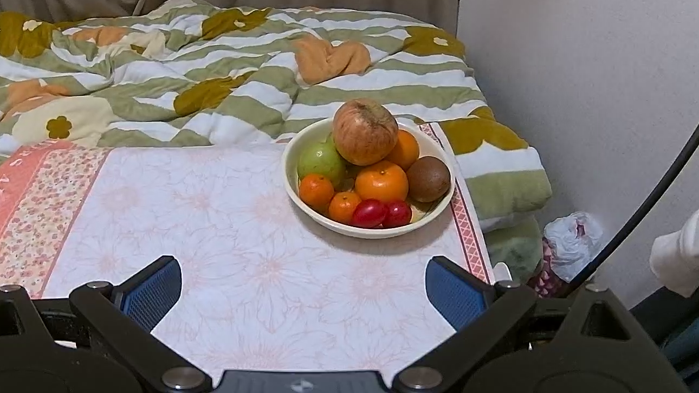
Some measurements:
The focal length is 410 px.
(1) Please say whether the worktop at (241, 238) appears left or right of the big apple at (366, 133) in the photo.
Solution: Left
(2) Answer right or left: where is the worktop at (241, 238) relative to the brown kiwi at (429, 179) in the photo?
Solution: Left
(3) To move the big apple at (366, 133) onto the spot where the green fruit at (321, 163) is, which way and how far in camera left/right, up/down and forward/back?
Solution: Left: 4.3 cm, down: 3.1 cm, forward: 4.1 cm
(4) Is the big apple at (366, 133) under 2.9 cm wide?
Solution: No
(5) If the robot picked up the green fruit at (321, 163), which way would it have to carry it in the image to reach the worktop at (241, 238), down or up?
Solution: Down
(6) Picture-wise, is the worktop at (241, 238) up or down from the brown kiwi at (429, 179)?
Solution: Down
